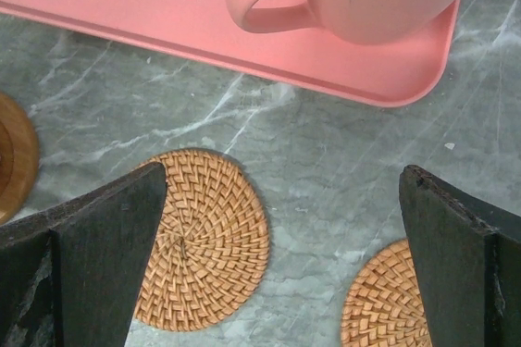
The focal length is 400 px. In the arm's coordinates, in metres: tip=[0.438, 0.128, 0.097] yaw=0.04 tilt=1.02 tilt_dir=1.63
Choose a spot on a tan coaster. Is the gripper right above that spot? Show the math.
Tan coaster: at (210, 252)
Spot straight below the gripper: (293, 176)
Error right in the picture ≈ -0.046 m
Error up in the picture ≈ -0.041 m
Picture right, in the arm's axes = (cos(yaw), sin(yaw)) = (cos(0.04), sin(0.04)) = (0.999, 0.040)
Picture up, in the arm's axes = (-sin(yaw), cos(yaw)) = (-0.040, 0.999)
Move = error right * picture right + error up * picture up = -0.046 * (0.999, 0.040) + (-0.041) * (-0.040, 0.999) = (-0.044, -0.043) m
Goal = tip + move = (0.438, 0.128) + (-0.044, -0.043) = (0.394, 0.085) m
Length of the move = sqrt((-0.044)^2 + (-0.043)^2) = 0.062 m
Lined up (within 0.02 m)? 0.062 >= 0.02, so no
